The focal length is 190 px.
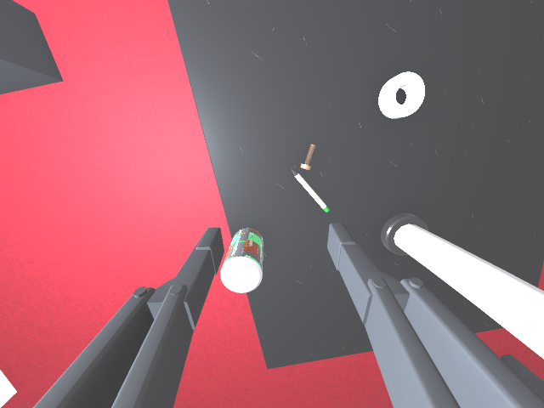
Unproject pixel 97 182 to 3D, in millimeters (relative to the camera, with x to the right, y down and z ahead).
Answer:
(-911, -113, 1011)

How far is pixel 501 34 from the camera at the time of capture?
0.332 metres

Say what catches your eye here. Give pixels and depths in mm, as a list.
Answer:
- pen (310, 191): 384 mm
- can (243, 262): 295 mm
- bolt (308, 158): 365 mm

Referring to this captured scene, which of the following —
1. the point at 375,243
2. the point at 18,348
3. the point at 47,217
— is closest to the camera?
the point at 375,243

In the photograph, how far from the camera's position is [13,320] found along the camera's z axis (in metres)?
1.218

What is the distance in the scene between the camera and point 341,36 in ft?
1.069

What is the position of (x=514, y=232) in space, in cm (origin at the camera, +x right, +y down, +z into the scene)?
(54.2, 6.4, 43.3)

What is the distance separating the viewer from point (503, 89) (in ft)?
1.165

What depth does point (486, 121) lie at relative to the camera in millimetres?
369

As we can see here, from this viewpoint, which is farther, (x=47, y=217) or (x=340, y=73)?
(x=47, y=217)

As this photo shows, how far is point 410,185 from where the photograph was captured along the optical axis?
1.304ft

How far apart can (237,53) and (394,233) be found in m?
0.451

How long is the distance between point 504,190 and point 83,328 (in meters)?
2.074

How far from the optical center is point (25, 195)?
1.017 m

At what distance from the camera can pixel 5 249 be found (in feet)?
3.586

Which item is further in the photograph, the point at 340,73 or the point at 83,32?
the point at 83,32

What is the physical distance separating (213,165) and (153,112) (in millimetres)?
809

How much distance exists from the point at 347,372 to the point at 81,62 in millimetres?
2409
